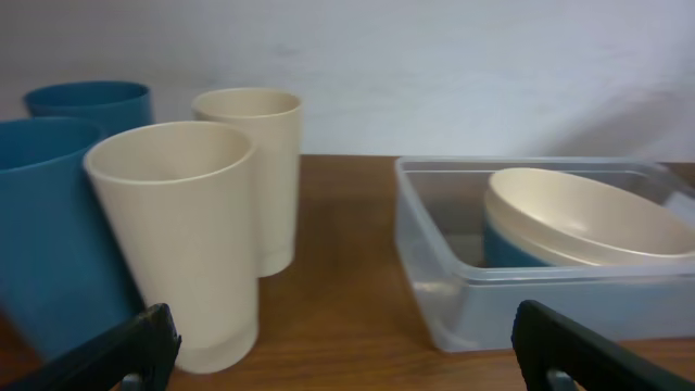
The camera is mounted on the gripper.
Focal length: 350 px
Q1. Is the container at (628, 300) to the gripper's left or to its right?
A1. My answer: right.

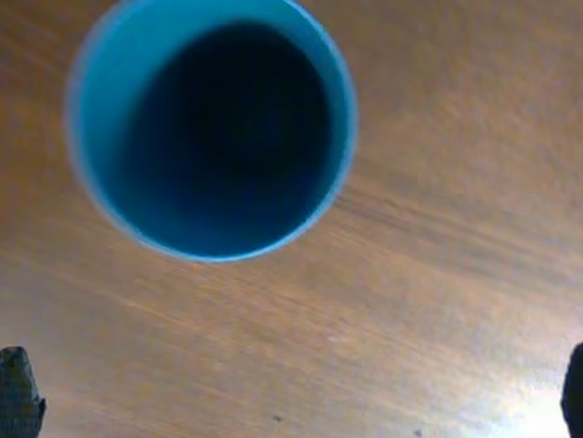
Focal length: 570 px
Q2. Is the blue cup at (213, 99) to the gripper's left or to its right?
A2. My answer: left.

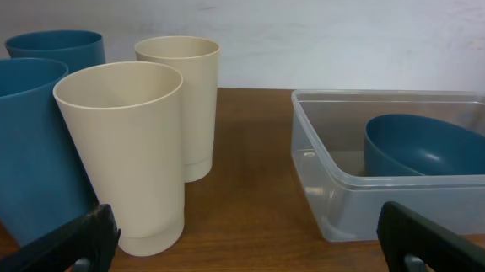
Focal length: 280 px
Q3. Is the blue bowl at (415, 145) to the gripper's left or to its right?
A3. My answer: right.

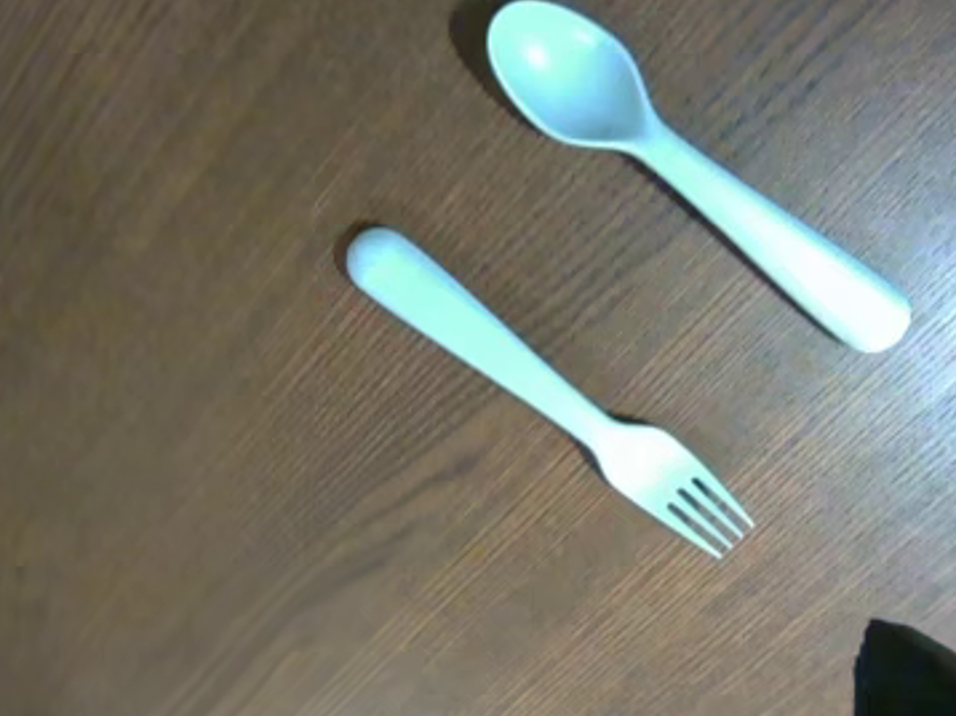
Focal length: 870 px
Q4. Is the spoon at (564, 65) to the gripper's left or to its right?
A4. My answer: right.

